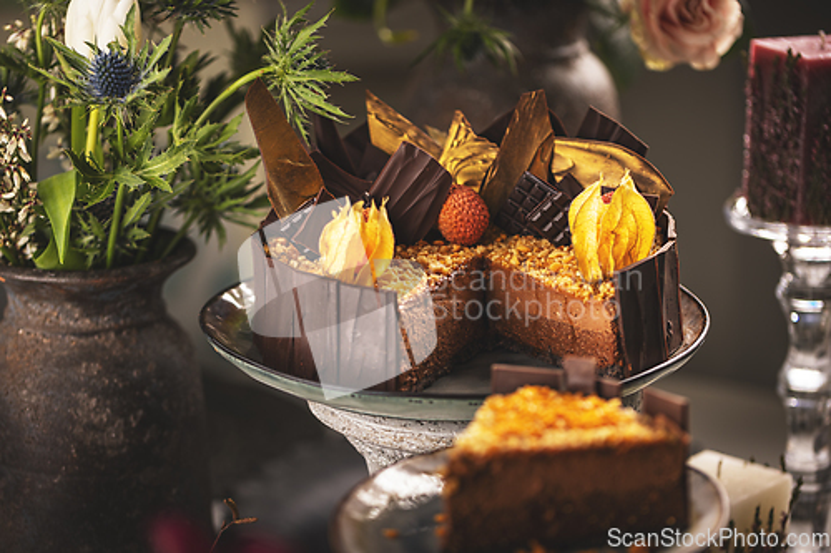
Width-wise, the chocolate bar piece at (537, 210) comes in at 3.4 cm.
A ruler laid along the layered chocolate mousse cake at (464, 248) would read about 21.6 cm.
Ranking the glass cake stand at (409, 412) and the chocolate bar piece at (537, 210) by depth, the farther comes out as the chocolate bar piece.
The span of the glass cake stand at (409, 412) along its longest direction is 22.6 cm.
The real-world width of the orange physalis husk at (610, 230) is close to 4.3 cm.
